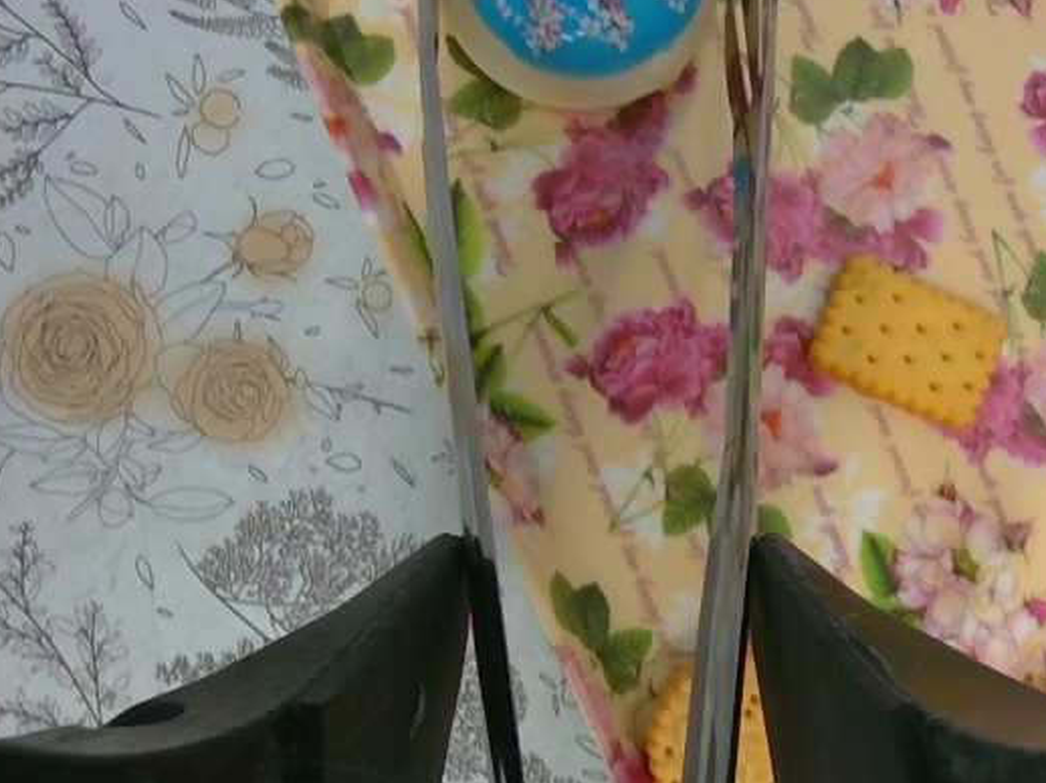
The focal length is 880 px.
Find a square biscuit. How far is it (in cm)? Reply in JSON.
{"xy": [907, 340], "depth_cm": 22.4}
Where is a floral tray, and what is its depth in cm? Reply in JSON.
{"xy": [1002, 114], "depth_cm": 23.8}
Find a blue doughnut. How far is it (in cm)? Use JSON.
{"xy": [576, 3], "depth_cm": 20.0}
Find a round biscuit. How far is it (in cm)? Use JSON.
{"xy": [661, 749], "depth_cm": 21.4}
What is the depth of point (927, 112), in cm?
23.6
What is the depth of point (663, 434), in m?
0.227
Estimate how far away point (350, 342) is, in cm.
22.6
